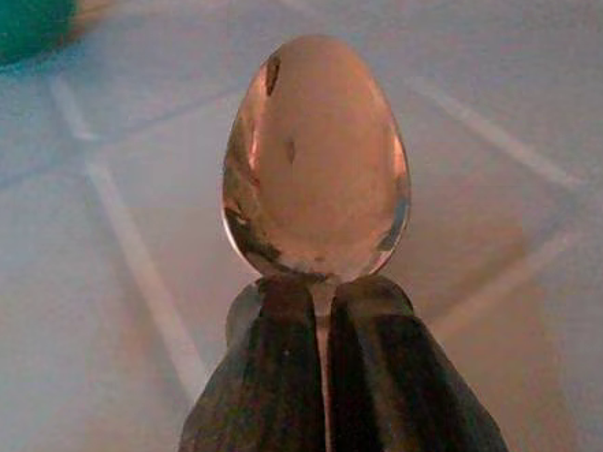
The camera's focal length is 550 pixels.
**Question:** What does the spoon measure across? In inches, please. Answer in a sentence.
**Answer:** It's about 1.6 inches across.

